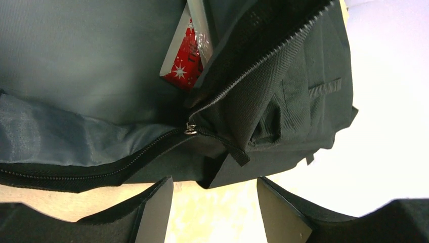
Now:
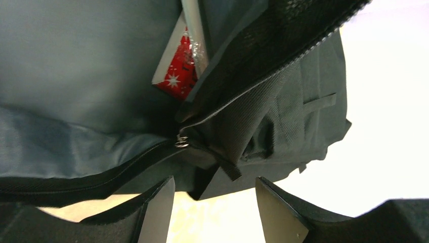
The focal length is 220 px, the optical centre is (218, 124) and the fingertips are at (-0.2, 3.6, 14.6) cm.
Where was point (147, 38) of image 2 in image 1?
[153, 31]
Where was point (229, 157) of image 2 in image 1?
[238, 142]
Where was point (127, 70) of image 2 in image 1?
[135, 64]
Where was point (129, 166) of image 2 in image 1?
[140, 154]
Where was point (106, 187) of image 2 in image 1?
[119, 175]
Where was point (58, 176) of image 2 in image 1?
[76, 164]
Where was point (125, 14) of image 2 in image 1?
[130, 9]
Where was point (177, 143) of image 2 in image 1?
[187, 130]
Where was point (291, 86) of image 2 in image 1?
[296, 71]
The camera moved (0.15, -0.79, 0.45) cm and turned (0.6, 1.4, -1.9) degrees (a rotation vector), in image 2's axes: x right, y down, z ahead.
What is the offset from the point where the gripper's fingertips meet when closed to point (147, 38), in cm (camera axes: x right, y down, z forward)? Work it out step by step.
Match in image 1: (153, 31)
Lens distortion: small
Corrected for the turn = (153, 31) rotated by (-0.6, -1.4, 1.9) degrees = (151, 31)
Shift in y = 31 - 38 = -7 px, too small to triangulate
Depth: about 18.6 cm
Right of the camera = (x - centre x) * depth / focal length = (147 - 218) * 18.6 / 220 = -6.0 cm
Down from the camera = (y - centre y) * depth / focal length = (38 - 124) * 18.6 / 220 = -7.3 cm
From the fingertips = (right, down, depth) - fingertips = (-6.0, -7.3, 18.6) - (-0.2, 3.6, 14.6) = (-5.8, -10.9, 4.0) cm
If I closed now, would that point be between the fingertips? no
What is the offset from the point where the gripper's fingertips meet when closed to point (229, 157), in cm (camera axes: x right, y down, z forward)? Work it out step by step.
Match in image 1: (238, 142)
Lens distortion: small
Corrected for the turn = (238, 142) rotated by (-0.6, -1.4, 1.9) degrees = (232, 145)
Shift in y = 145 - 157 = -12 px
Pixels from centre = 145 - 124 = 21 px
Depth = (focal length * move down - pixels from centre * move ahead) / shift = (220 * (-0.79) - 21 * 0.45) / (-12) = (-173.8 - 9.45) / (-12) = -183.25 / (-12) = 15.3 cm
Right of the camera = (x - centre x) * depth / focal length = (229 - 218) * 15.3 / 220 = 0.8 cm
Down from the camera = (y - centre y) * depth / focal length = (157 - 124) * 15.3 / 220 = 2.3 cm
From the fingertips = (right, down, depth) - fingertips = (0.8, 2.3, 15.3) - (-0.2, 3.6, 14.6) = (1.0, -1.3, 0.7) cm
If I closed now, would that point be between the fingertips? maybe
